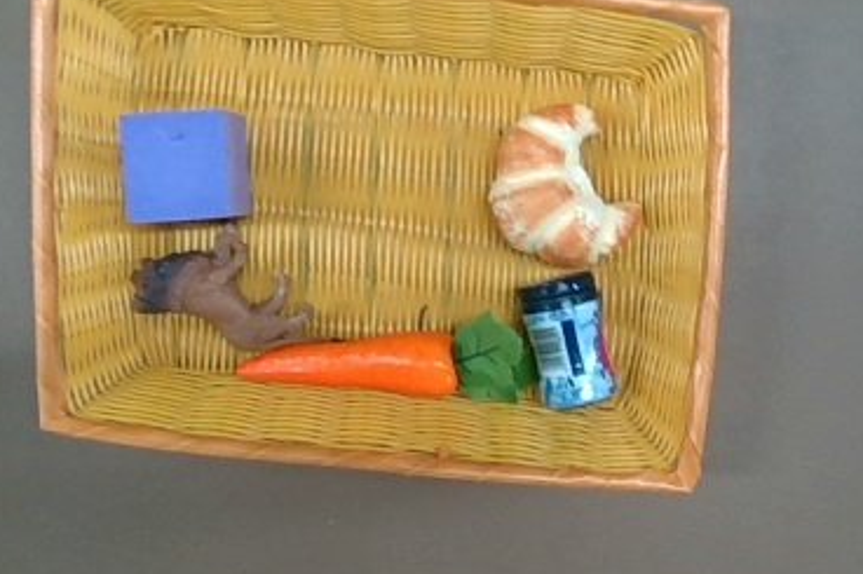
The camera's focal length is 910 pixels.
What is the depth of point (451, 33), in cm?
55.0
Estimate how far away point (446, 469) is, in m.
0.544
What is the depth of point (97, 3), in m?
0.532
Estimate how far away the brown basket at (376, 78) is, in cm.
52.6
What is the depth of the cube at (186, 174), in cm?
52.6
